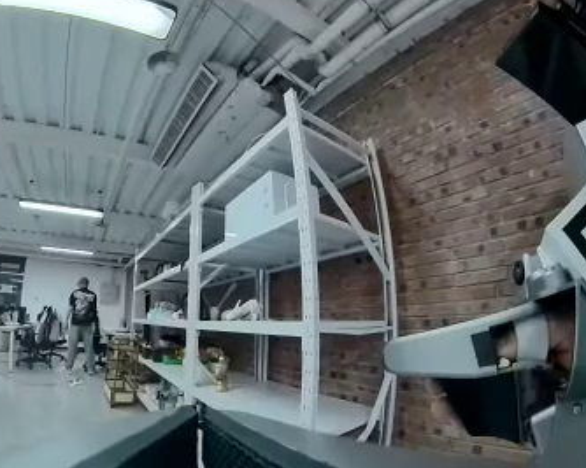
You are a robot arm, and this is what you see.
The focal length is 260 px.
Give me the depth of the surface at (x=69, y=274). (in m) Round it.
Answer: 4.3 meters
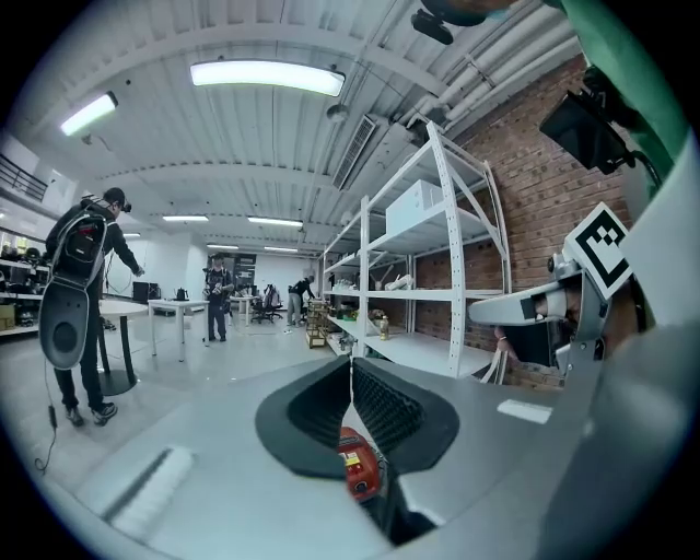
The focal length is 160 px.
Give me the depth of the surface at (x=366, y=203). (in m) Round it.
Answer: 1.6 meters
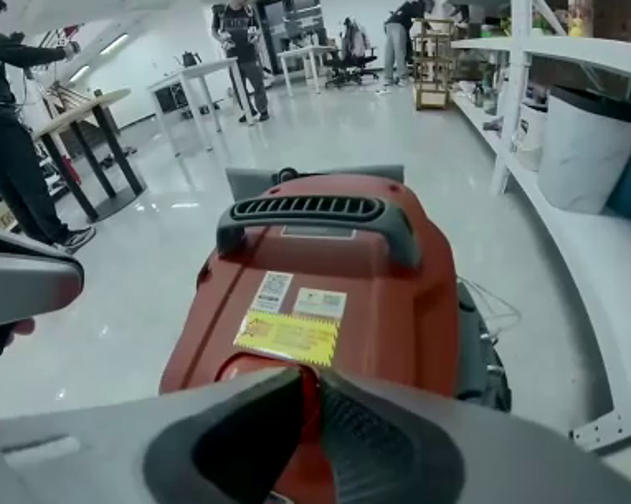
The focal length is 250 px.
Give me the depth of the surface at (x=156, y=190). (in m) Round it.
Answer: 1.6 meters
